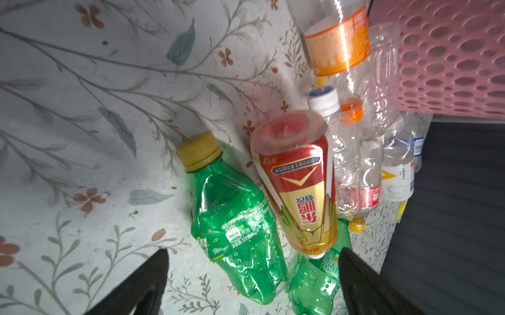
Q: Without any mirroring error, which side of the gripper does the orange label @ (x=339, y=46) show up on in the camera image, right or left?
A: right
Q: The gripper is over the orange label @ (x=339, y=46) and must go to the green bottle @ (x=234, y=229). Which way across the image should it move, left or right?
A: left
